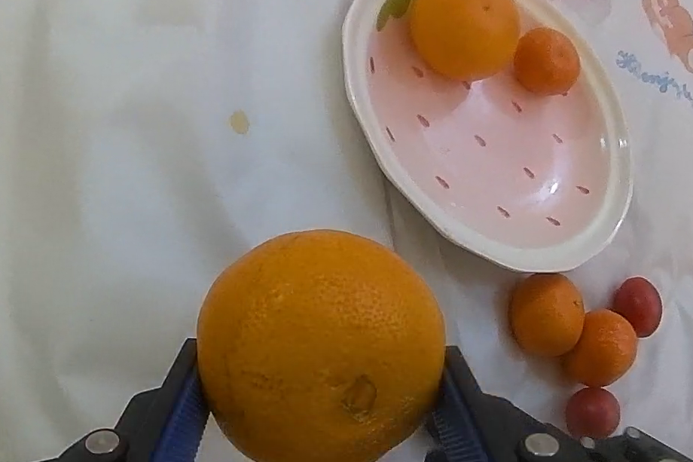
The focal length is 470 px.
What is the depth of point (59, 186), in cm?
16.5
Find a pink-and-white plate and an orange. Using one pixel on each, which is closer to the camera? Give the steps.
Pink-and-white plate: pixel (525, 178), depth ≈ 24.8 cm
Orange: pixel (319, 335), depth ≈ 8.9 cm
Compare the depths: 8.9 < 24.8
Closer to the camera: orange
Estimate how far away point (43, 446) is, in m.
0.15
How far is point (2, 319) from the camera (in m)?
0.17
